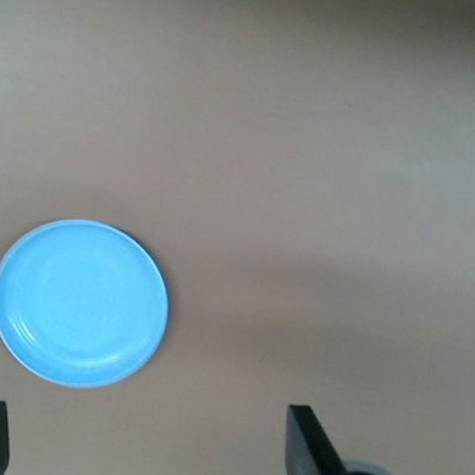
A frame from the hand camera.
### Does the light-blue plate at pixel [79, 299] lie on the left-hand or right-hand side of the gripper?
left

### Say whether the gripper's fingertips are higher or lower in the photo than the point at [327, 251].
lower

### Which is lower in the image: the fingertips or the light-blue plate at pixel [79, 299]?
the fingertips

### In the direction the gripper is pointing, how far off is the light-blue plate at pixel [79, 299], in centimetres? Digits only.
38.9

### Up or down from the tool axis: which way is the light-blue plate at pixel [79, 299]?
down

